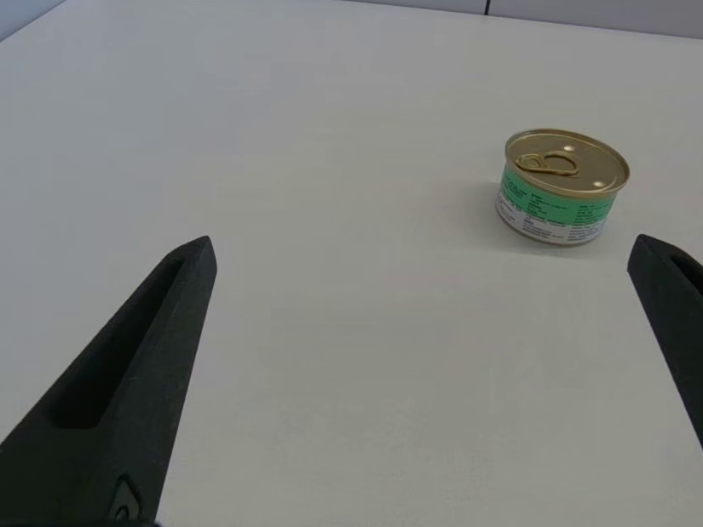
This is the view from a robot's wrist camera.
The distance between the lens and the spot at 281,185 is three hundred twenty-nine millimetres.
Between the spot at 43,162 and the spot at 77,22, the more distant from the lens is the spot at 77,22.
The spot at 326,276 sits two hundred seventy millimetres from the camera.
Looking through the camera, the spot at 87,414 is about eighty-one millimetres away.
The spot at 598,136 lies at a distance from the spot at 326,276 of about two hundred fifty-three millimetres.
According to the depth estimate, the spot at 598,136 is three hundred ninety-six millimetres from the camera.
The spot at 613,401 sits two hundred sixteen millimetres from the camera.
